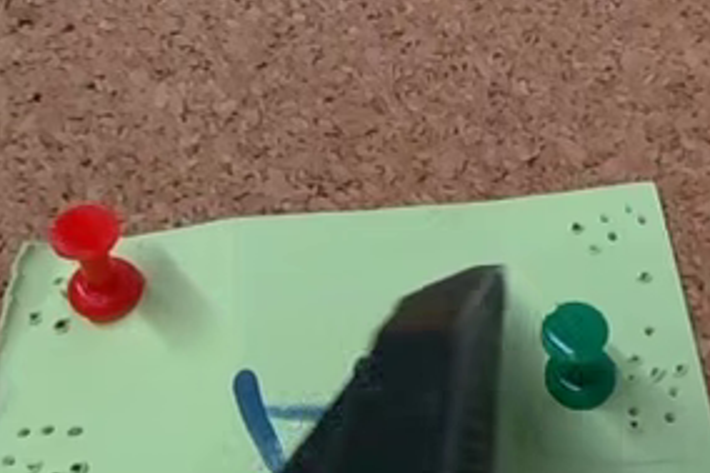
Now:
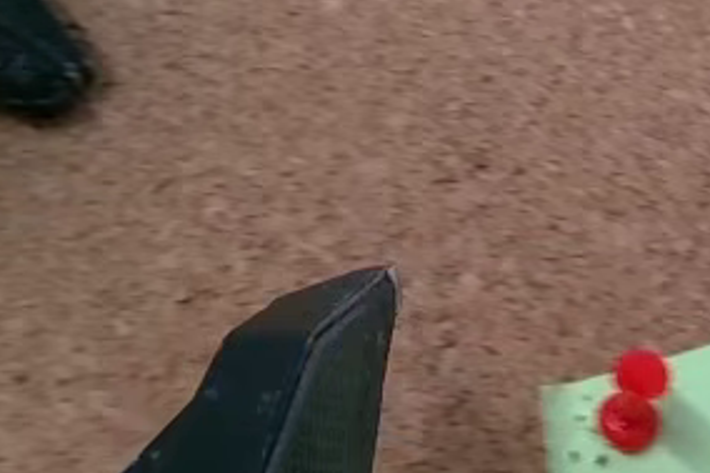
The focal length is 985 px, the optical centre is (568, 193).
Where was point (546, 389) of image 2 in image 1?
[24, 249]
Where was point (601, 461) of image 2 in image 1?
[59, 325]
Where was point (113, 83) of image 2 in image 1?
out of view
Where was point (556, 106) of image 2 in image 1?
out of view
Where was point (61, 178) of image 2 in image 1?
out of view
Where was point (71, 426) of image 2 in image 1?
out of view
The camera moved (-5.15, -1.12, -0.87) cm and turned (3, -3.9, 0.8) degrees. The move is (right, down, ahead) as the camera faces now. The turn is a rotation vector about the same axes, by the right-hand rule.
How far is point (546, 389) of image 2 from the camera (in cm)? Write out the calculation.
Match in image 1: (24, 249)
Lens distortion: small
Without the rotation = (24, 249) rotated by (-3, 3.9, -0.8) degrees = (107, 305)
Shift in x = 107 - 546 = -439 px
Pixels from centre = 107 - 568 = -461 px
Depth = (focal length × move right - pixels from centre × move ahead) / shift = (985 × (-5.15) - (-461) × (-0.87)) / (-439) = (-5072.75 - 401.07) / (-439) = -5473.82 / (-439) = 12.5 cm
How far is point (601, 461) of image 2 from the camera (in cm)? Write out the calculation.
Match in image 1: (59, 325)
Lens distortion: small
Without the rotation = (59, 325) rotated by (-3, 3.9, -0.8) degrees = (140, 379)
Shift in x = 140 - 601 = -461 px
Pixels from centre = 140 - 568 = -428 px
Depth = (focal length × move right - pixels from centre × move ahead) / shift = (985 × (-5.15) - (-428) × (-0.87)) / (-461) = (-5072.75 - 372.36) / (-461) = -5445.11 / (-461) = 11.8 cm
